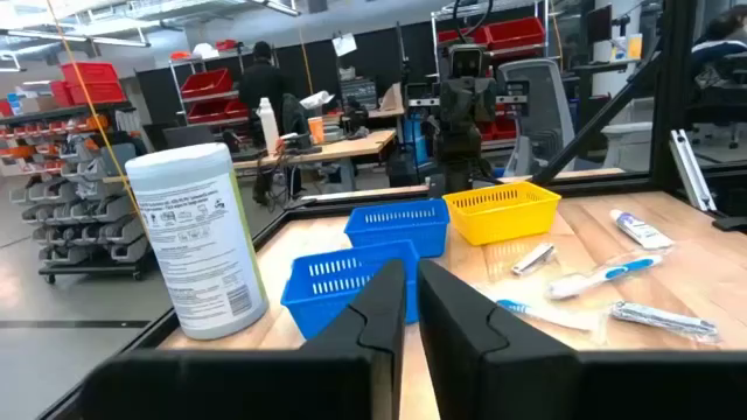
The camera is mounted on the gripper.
The camera sees the toothbrush at (566, 287) at a depth of 17.0 inches.
The gripper is lined up with the toothbrush at (566, 287) once it moves 8.2 inches to the right and 6.8 inches down.
